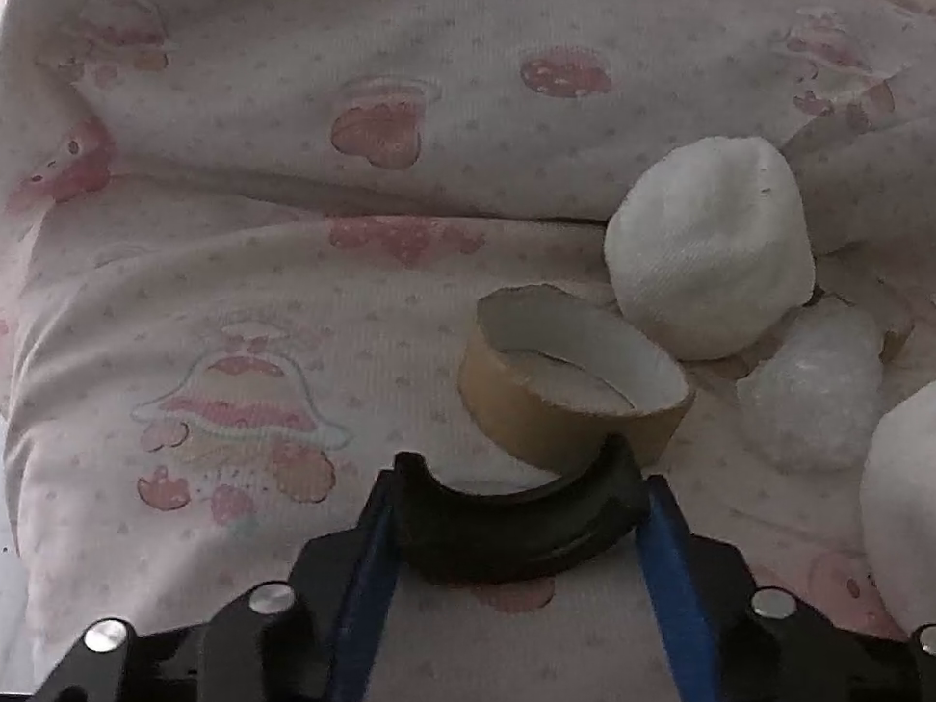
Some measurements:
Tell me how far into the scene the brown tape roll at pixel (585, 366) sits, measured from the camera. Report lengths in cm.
16.0 cm
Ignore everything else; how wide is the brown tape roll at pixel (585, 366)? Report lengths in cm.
5.2 cm
